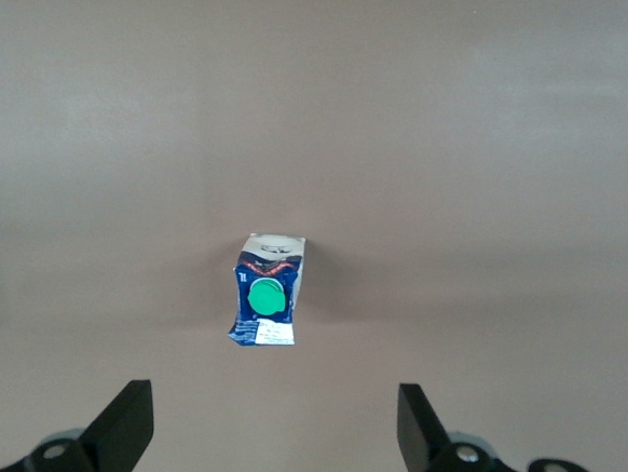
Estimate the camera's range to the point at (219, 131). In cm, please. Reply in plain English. The point at (219, 131) sits about 54.4 cm away.
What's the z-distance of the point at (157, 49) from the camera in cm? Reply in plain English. Close to 52.5 cm.
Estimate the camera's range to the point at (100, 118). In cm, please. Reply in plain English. It's about 53.9 cm away.
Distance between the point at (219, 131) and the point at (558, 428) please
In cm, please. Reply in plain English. 66.1 cm
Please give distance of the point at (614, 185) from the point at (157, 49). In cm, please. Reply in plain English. Roughly 62.9 cm.
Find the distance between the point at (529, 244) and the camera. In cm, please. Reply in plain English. Around 57.9 cm.
